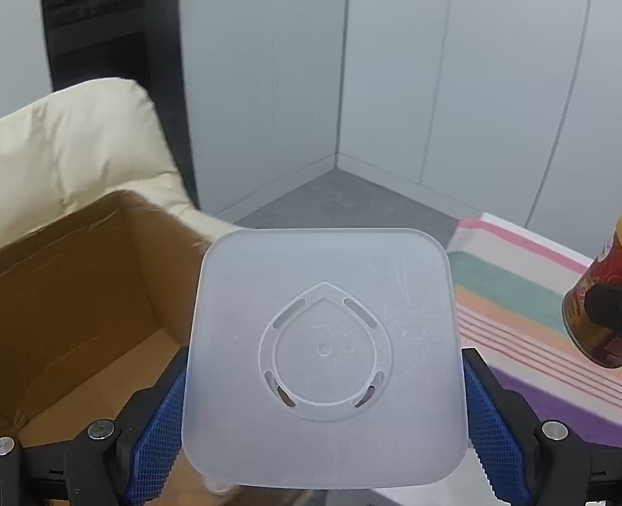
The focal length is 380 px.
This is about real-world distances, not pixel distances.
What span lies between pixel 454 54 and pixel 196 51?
847mm

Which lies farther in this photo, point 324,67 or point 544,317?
point 324,67

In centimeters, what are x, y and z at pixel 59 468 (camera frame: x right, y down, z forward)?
(-5.7, 4.8, 6.0)

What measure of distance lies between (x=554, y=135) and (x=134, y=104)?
3.898 feet

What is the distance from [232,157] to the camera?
1.223 m

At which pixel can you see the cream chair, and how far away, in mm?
(15, 182), 387 mm

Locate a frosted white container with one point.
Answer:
[326, 361]

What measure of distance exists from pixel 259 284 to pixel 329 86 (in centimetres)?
148.4

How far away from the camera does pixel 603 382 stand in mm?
361

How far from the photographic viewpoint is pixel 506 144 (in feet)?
3.736

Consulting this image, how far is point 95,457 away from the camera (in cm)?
6.2

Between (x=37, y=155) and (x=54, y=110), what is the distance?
0.226 feet

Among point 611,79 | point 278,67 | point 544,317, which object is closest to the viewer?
point 544,317

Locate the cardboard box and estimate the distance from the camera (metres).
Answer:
(41, 323), 0.328 metres

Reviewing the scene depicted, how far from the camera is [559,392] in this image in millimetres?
359

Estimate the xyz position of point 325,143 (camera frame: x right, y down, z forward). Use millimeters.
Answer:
(63, -476, 1590)

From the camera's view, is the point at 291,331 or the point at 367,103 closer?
the point at 291,331

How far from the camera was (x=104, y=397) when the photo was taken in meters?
0.384

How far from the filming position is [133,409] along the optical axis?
8.0cm

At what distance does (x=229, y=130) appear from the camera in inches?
45.35
